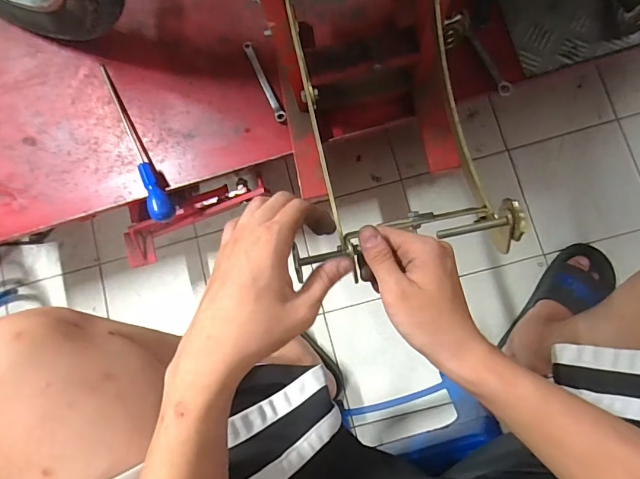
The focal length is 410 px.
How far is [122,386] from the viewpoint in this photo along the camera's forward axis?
30.9cm

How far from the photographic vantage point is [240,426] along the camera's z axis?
1.176 feet

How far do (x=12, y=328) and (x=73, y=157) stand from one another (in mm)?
409

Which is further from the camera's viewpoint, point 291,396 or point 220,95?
point 220,95

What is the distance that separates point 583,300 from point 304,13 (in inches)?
24.21

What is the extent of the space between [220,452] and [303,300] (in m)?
0.113

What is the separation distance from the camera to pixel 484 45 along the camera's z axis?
593 millimetres

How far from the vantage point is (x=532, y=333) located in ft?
2.026

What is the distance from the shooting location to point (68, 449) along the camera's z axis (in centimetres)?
27.9

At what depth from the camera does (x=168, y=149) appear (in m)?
0.616

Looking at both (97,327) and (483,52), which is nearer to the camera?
(97,327)

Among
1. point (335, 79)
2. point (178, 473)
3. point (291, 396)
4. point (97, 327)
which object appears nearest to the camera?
point (178, 473)

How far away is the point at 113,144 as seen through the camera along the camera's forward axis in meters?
0.621

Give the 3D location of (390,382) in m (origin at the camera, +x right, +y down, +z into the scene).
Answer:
(0.122, 0.249, 0.721)

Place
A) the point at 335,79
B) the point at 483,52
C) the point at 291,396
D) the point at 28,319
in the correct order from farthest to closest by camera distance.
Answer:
the point at 483,52 → the point at 335,79 → the point at 291,396 → the point at 28,319

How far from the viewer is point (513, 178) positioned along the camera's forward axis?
2.422 feet

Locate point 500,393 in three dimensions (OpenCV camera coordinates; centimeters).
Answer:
(12.3, 10.5, 28.2)

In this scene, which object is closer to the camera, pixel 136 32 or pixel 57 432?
pixel 57 432

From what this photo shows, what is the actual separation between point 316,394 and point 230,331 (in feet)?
0.592

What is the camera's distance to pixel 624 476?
255 millimetres

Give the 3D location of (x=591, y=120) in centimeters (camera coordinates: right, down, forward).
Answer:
(47.9, -21.0, 73.1)

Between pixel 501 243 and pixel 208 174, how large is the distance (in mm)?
425

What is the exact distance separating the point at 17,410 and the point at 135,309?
1.706 feet
